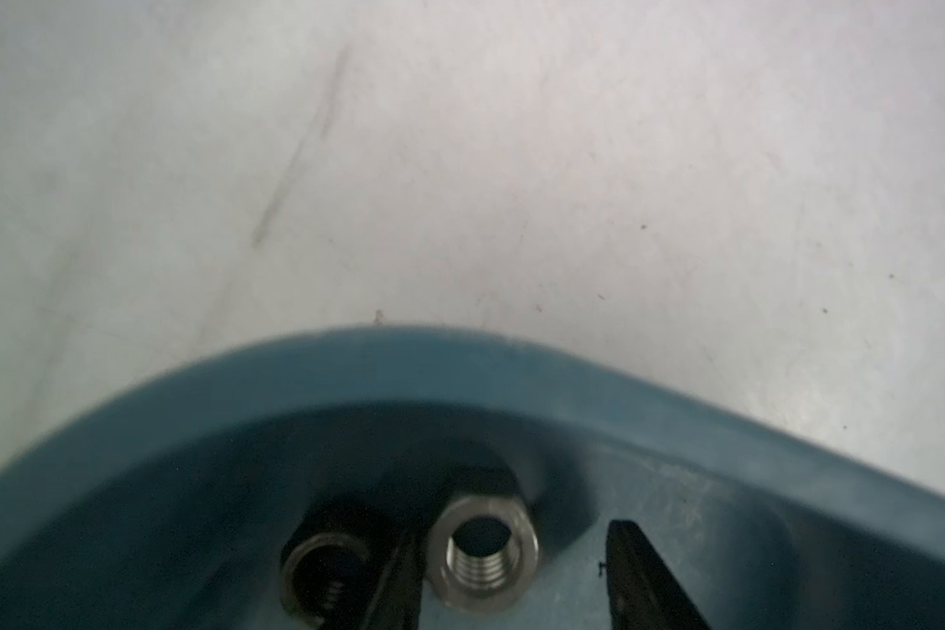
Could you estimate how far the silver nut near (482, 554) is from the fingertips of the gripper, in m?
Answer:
0.006 m
